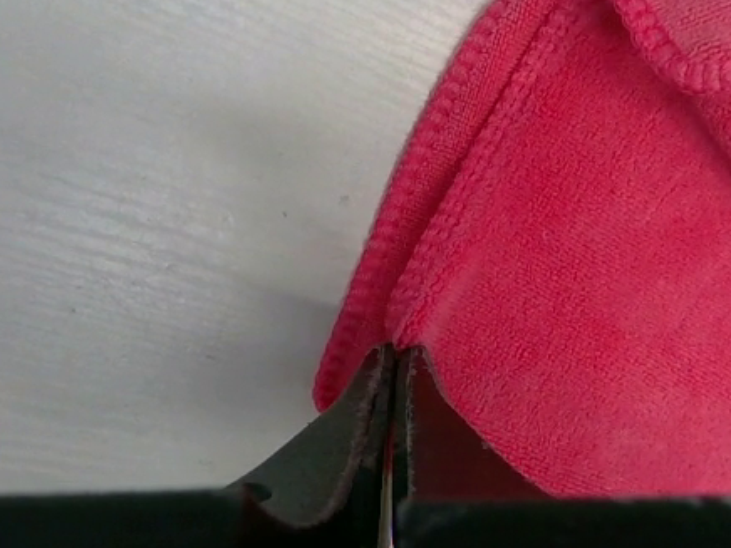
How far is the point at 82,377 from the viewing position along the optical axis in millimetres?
149

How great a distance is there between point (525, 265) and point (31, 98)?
10.8 centimetres

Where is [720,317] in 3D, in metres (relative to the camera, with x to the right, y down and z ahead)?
(0.089, 0.011, 0.156)

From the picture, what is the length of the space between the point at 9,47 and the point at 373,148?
0.234 ft

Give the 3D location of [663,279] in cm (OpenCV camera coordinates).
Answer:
(7.2, 0.1, 15.2)

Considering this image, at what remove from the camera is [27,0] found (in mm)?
126

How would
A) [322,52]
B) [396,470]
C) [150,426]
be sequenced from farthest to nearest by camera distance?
[150,426] → [322,52] → [396,470]

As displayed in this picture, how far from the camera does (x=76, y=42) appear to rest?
5.08 inches

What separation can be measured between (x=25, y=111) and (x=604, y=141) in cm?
12.0

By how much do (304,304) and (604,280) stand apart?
7.1cm

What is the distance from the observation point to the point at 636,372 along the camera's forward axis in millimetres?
158

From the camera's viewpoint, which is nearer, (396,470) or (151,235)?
(396,470)

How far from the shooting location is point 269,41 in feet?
0.432

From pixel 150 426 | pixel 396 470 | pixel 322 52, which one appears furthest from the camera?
pixel 150 426

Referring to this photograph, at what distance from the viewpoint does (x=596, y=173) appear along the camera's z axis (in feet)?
0.471

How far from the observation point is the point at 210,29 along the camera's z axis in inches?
5.13

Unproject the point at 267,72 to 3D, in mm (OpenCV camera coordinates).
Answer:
(-20, -41, 134)

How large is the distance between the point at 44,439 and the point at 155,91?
80 millimetres

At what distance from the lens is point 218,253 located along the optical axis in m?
0.144

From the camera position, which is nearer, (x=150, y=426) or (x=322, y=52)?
(x=322, y=52)

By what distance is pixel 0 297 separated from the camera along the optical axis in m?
0.142
